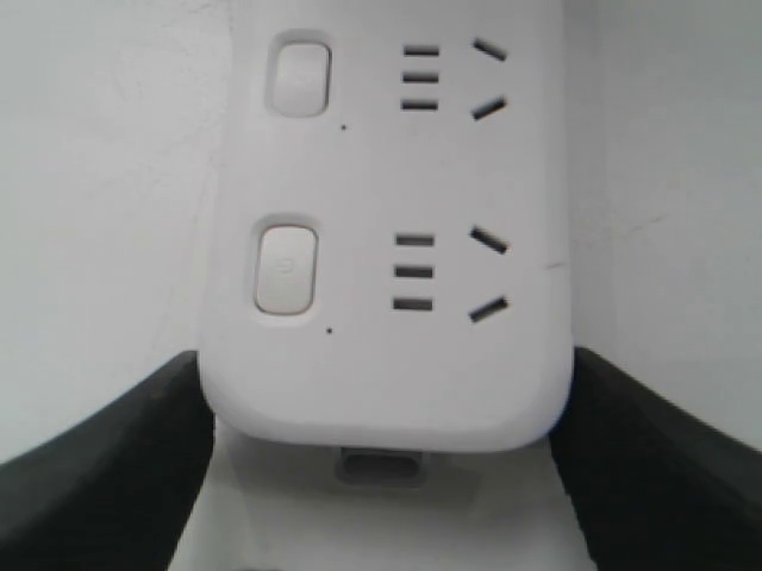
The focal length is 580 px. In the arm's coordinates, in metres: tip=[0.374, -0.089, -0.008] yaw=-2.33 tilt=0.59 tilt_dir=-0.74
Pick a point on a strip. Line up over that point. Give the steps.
Strip: at (381, 358)
Spot straight below the gripper: (387, 415)
Gap right in the image ≈ -0.001 m
Gap up in the image ≈ 0.010 m
Image right, in the arm's axes = (cos(yaw), sin(yaw)) = (cos(-2.33), sin(-2.33)) = (-0.688, -0.725)
Image up, in the arm's axes = (-sin(yaw), cos(yaw)) = (0.725, -0.688)
Move = gap right × image right + gap up × image up = -0.001 × (-0.688, -0.725) + 0.010 × (0.725, -0.688) = (0.008, -0.006) m
New position = tip + move = (0.374, -0.089) + (0.008, -0.006) = (0.382, -0.095) m
Length of the move = √(0.008² + (-0.006)²) = 0.010 m
Lined up before the move (within 0.02 m)? 0.010 < 0.02, so yes
